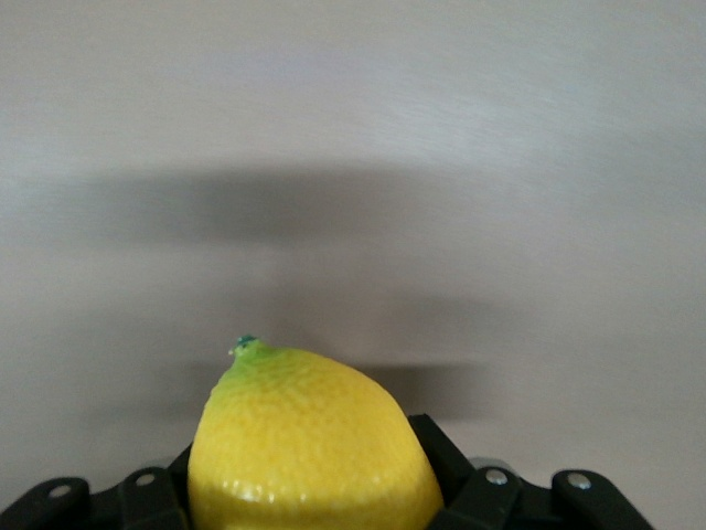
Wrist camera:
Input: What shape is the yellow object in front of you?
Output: Rounded, tapering to a tip
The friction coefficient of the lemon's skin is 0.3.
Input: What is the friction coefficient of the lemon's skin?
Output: 0.3
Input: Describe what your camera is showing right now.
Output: A glossy yellow lemon with a green tip sits between black gripper fingers, against a plain grey surface with soft shadows.
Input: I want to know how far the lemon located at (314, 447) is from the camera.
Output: 0.101 m
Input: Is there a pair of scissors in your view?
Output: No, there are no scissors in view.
